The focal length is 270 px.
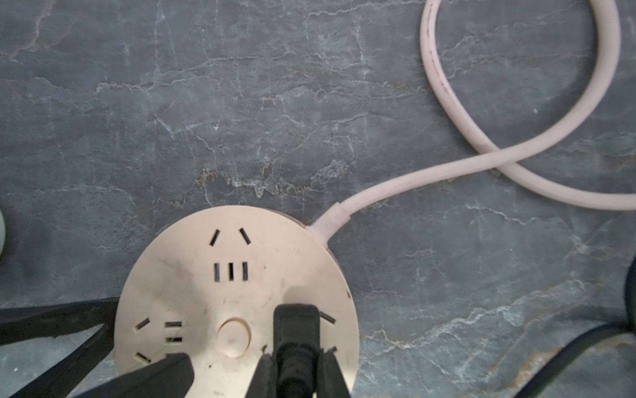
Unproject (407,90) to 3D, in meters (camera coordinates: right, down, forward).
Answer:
(0.047, -0.054, 0.154)

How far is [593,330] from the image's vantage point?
135 millimetres

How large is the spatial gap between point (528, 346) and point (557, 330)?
0.016 meters

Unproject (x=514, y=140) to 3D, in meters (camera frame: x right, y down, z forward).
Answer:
(0.101, -0.028, 0.152)

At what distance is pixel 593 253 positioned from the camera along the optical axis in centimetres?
14.8

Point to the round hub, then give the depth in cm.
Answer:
(185, 290), 11.4 cm

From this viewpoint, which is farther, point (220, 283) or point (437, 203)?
point (437, 203)

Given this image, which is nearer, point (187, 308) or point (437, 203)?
point (187, 308)

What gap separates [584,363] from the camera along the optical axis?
0.143 meters

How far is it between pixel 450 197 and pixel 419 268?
38 millimetres

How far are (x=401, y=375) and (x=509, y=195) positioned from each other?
0.103m

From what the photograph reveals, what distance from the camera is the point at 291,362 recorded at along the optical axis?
83 millimetres

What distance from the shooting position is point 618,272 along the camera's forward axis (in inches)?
5.79

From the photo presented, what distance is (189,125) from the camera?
15.1 cm

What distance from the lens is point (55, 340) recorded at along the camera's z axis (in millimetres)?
139

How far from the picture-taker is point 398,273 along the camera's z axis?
0.477 ft

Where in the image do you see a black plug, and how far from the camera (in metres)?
(295, 328), 0.100 metres

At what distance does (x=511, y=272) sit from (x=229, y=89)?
0.175 m
